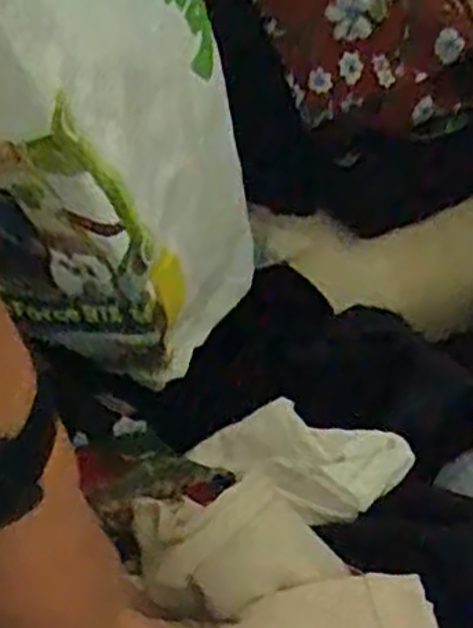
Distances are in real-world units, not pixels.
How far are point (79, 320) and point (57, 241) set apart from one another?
0.061 meters

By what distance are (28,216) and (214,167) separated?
14.3 cm

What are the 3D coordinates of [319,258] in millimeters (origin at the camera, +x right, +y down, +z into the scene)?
(70, -44, 738)

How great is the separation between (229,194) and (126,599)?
286 mm

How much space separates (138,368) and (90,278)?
8.1cm

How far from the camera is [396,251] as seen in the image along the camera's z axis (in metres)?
0.730

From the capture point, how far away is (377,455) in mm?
500

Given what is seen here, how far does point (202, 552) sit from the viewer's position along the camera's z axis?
1.473 feet

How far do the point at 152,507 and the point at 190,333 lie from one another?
0.138 metres

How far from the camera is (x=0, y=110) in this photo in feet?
1.392

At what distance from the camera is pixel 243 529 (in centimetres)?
43.8

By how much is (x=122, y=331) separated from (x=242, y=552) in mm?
171

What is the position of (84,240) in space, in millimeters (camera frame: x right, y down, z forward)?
(-82, -38, 497)

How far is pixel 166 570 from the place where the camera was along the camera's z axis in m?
0.460

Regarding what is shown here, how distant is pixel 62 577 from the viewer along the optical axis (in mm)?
372

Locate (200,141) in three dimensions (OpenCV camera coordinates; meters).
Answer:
(-0.021, -0.105, 0.573)

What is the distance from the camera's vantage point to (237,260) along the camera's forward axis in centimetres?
61.4

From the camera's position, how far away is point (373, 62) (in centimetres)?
72.0
